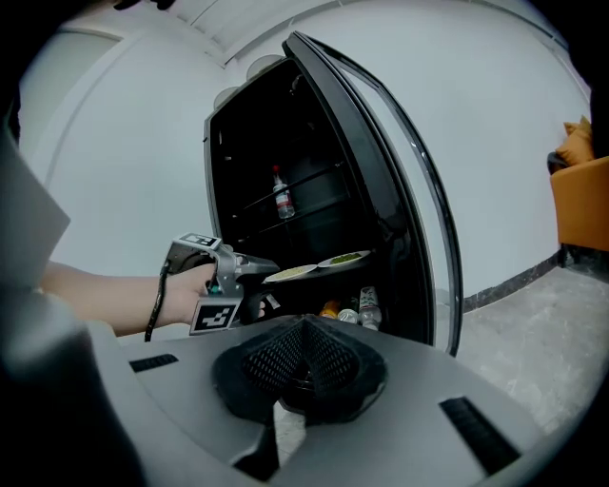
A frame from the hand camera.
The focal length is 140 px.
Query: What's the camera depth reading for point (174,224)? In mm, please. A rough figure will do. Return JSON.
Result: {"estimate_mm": 463}
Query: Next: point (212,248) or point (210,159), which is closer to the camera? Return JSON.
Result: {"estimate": "point (212,248)"}
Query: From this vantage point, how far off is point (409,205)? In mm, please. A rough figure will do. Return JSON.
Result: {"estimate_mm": 125}
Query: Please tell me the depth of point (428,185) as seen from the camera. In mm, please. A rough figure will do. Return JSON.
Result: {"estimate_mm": 328}
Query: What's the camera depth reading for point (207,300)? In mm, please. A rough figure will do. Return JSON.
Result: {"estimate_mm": 121}
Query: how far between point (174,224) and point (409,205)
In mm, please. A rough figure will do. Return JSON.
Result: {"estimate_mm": 724}
